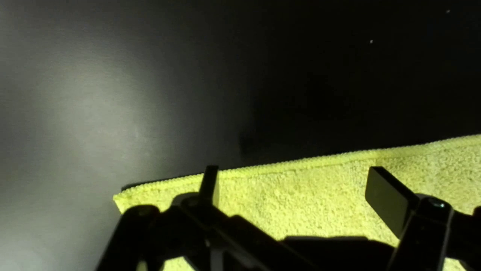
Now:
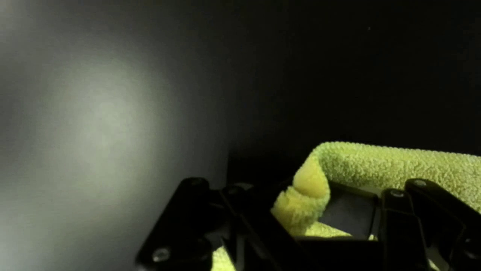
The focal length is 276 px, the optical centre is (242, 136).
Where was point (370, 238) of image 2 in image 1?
on the gripper
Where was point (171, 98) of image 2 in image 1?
[26, 78]
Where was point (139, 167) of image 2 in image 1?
[27, 145]
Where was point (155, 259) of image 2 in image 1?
on the gripper
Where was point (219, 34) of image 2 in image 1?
[39, 11]
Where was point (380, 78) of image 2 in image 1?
[189, 20]
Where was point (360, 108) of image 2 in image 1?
[183, 52]
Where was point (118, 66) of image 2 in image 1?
out of view
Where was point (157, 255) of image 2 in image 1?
on the gripper
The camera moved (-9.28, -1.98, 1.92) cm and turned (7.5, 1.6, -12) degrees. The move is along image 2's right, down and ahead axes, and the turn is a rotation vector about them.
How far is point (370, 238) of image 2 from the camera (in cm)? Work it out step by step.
In image 1: it moves with the camera, so can't triangulate
Depth by eye ≈ 8.7 cm
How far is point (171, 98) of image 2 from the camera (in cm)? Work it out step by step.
In image 1: (26, 78)
Lens distortion: small
Without the rotation = (26, 78) rotated by (-7.5, -1.6, 12) degrees = (33, 70)
Parallax in x = 33 − 171 = -138 px
Pixels from centre = 33 − 242 = -209 px
Depth = (focal length × move right − pixels from centre × move ahead) ÷ parallax = (276 × (-9.28) − (-209) × 1.92) ÷ (-138) = (-2561.28 − (-401.28)) ÷ (-138) = -2160 ÷ (-138) = 15.7 cm
